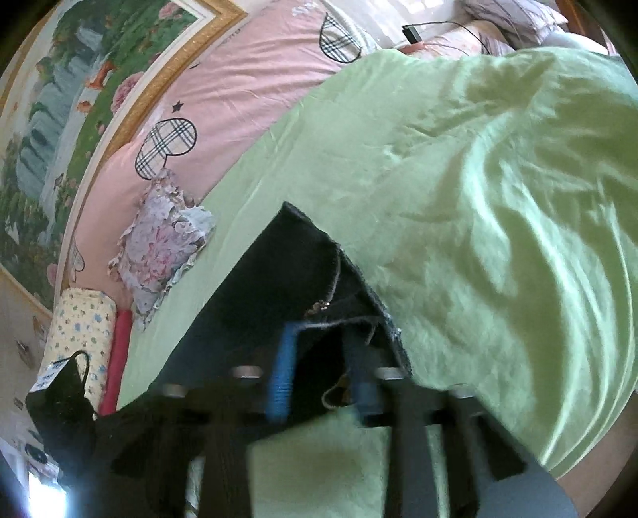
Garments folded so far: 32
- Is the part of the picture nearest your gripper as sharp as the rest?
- No, the gripper area at the bottom looks darker and blurrier than the bed behind it.
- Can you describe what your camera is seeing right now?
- My gripper is at a dark piece of fabric on a bed with a light green cover, with pink bedding, several pillows and a framed landscape picture nearby.
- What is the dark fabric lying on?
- A bed with a green cover
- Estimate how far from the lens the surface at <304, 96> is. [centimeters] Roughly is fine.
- Around 54 cm
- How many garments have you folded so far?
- 32 garments
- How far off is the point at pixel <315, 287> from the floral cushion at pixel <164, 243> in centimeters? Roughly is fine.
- Around 57 cm
